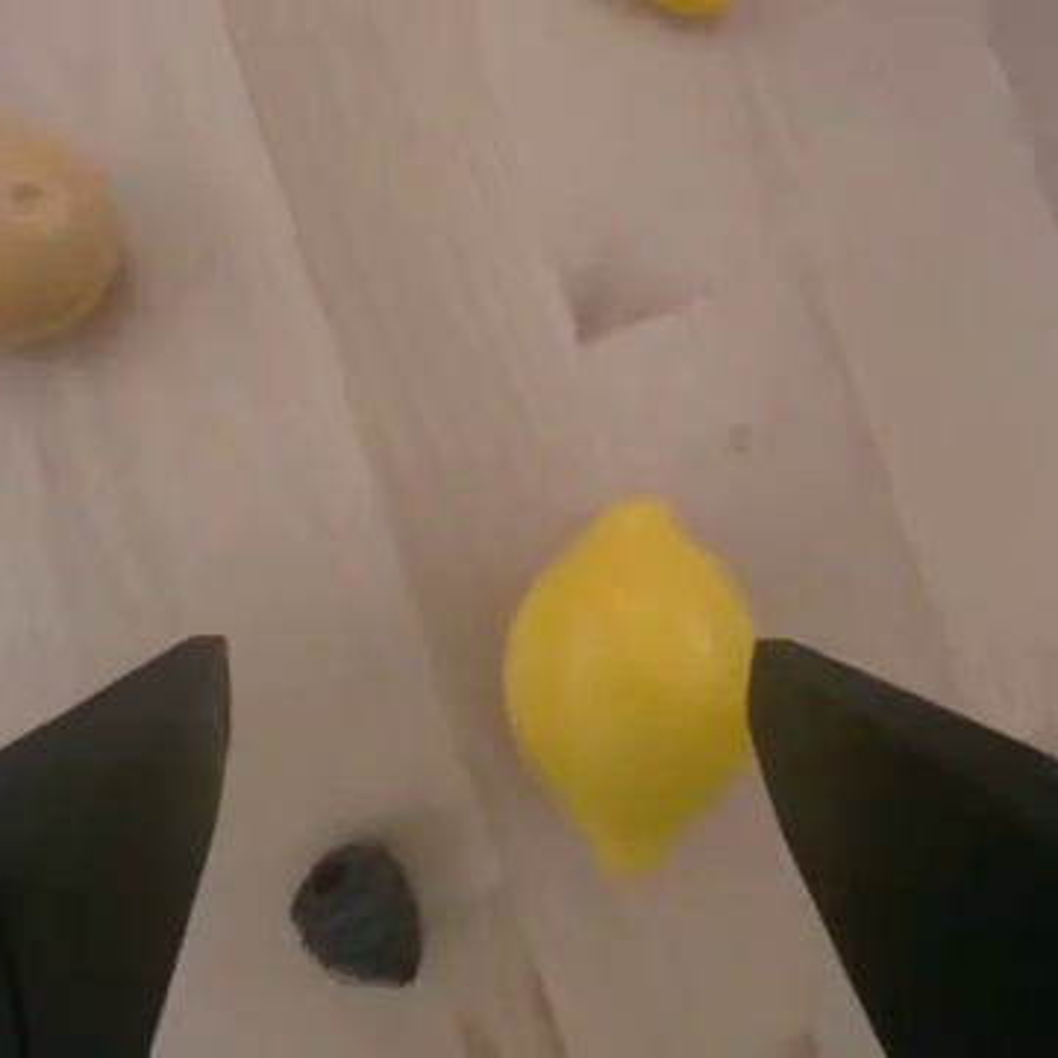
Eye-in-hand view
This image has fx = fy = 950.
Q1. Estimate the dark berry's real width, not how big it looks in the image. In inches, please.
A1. 1.0 inches.

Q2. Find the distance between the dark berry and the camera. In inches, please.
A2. 6.7 inches.

